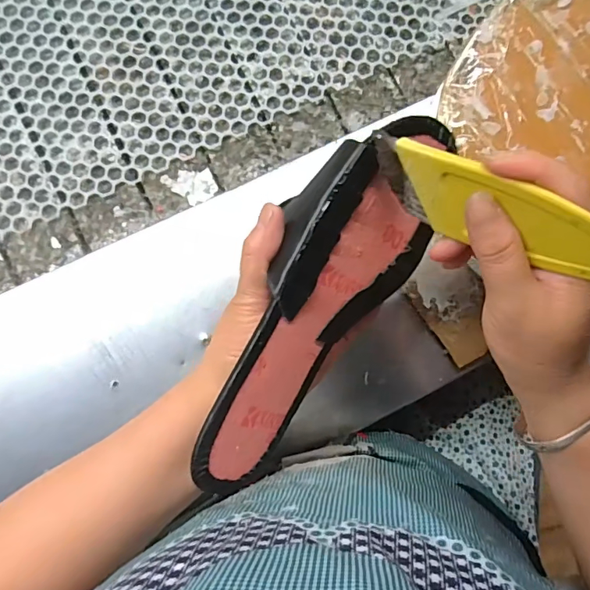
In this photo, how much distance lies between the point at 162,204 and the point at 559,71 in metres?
0.352

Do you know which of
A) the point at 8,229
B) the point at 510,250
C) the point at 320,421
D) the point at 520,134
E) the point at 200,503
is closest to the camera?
the point at 510,250

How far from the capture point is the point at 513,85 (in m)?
0.337

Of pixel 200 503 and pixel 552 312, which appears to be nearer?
pixel 552 312

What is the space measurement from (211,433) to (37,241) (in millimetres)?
297

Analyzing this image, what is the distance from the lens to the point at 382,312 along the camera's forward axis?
39.9 centimetres

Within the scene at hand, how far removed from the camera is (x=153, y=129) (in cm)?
45.0

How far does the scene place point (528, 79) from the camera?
0.336 meters

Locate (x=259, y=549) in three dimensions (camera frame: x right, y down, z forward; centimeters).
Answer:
(-1.3, 11.2, 20.0)

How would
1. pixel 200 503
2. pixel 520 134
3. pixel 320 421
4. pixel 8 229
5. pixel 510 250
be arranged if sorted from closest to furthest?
pixel 510 250 → pixel 200 503 → pixel 520 134 → pixel 320 421 → pixel 8 229

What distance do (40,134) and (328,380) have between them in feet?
1.129

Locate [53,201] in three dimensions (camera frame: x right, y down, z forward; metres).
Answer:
(-0.211, -0.082, 0.447)

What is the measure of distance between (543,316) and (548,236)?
38 mm

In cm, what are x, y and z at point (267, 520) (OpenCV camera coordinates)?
(-1.2, 11.6, 23.4)

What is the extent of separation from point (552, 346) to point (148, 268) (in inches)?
13.05

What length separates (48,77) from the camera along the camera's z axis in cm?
46.1

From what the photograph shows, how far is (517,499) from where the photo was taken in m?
0.427

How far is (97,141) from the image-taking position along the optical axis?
45.2 cm

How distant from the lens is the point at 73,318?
0.415m

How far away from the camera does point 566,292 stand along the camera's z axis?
203 millimetres

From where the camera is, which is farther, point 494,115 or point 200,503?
point 494,115

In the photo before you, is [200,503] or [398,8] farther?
[398,8]

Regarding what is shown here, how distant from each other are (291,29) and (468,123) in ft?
0.709
